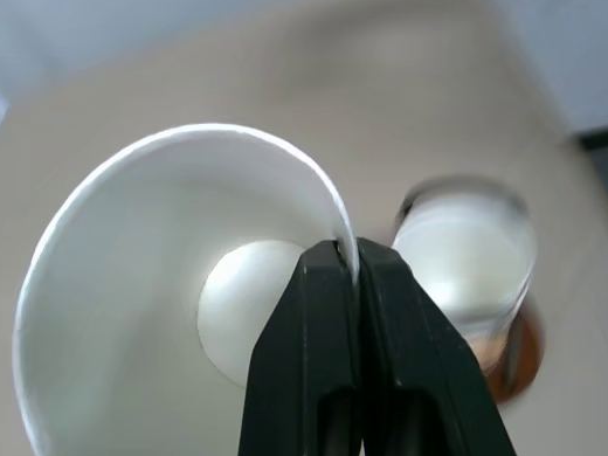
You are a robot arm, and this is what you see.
| farther item, the spot at pixel (386, 342) vs the spot at pixel (526, 391) | The spot at pixel (526, 391) |
| the spot at pixel (323, 276) depth from viewpoint | 7.5cm |
| camera depth of the spot at pixel (273, 316) | 7.0cm |
| the spot at pixel (212, 359) / the spot at pixel (386, 342) distance | 8.9cm |
| closest between the spot at pixel (220, 344) and the spot at pixel (454, 356) | The spot at pixel (454, 356) |
| estimated depth of the spot at pixel (212, 359) | 14.1cm |
